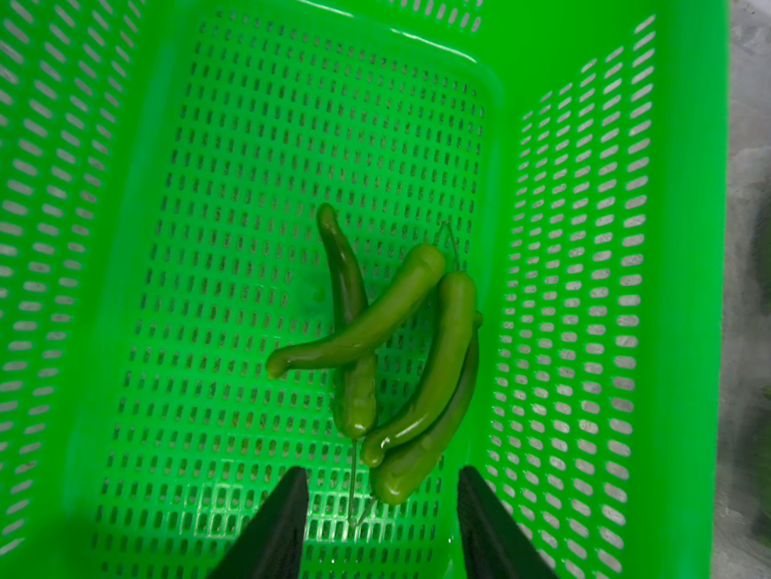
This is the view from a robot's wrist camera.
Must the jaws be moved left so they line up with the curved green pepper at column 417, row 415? No.
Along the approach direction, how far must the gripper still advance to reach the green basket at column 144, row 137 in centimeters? 11 cm.
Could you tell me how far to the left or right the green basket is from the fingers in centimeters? 12 cm left.
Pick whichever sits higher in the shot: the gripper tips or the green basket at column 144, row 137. The green basket at column 144, row 137.
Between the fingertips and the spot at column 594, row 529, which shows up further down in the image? The spot at column 594, row 529.
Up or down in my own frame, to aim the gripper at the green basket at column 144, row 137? Up.
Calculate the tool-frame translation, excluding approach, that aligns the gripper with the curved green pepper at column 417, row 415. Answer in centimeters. 2 cm right; 3 cm down.
